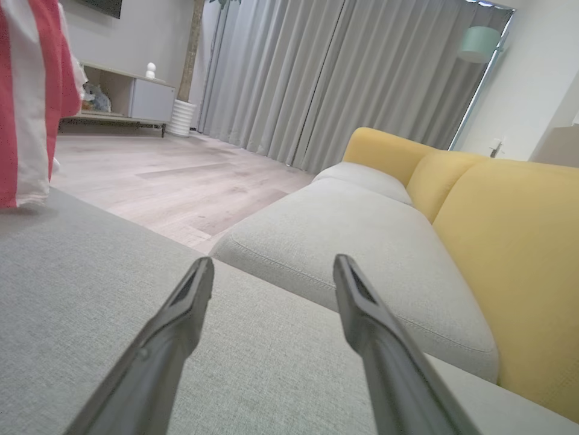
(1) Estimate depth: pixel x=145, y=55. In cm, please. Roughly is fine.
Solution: 282 centimeters.
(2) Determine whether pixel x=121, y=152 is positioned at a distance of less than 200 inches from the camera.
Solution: Yes.
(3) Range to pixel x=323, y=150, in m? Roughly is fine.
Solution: 3.64 meters.
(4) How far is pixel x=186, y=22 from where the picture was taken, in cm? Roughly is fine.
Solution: 317 centimeters.
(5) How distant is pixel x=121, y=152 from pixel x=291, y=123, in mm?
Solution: 2112 millimeters.
